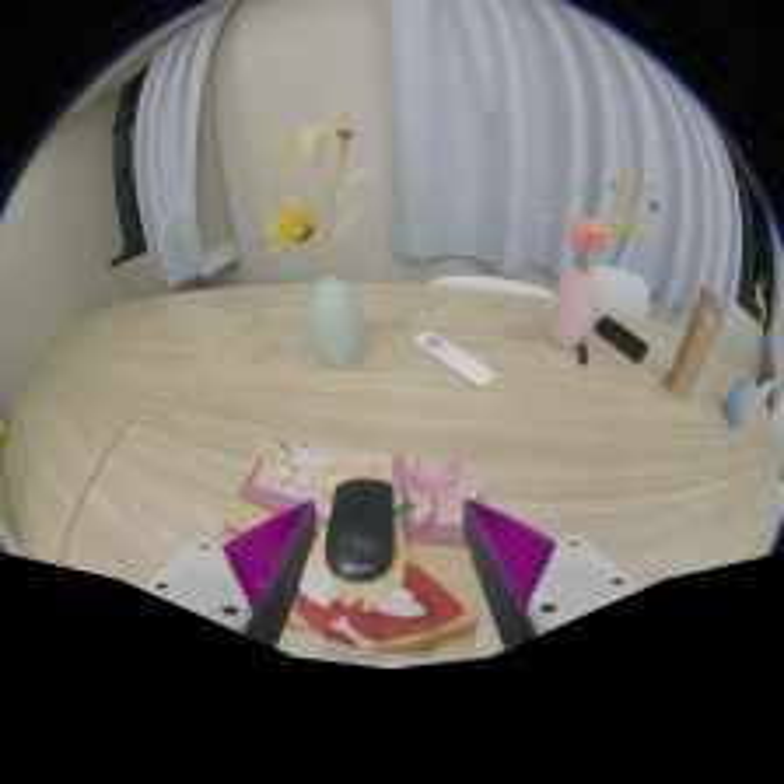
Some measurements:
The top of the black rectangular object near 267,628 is 18.6 centimeters above the work surface.
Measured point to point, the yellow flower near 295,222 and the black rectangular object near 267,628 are 36.4 centimeters apart.
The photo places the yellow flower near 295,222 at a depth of 30.2 centimeters.
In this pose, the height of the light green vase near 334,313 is 13.1 centimeters.
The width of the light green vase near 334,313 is 6.4 centimeters.
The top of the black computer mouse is 3.8 centimeters above the work surface.
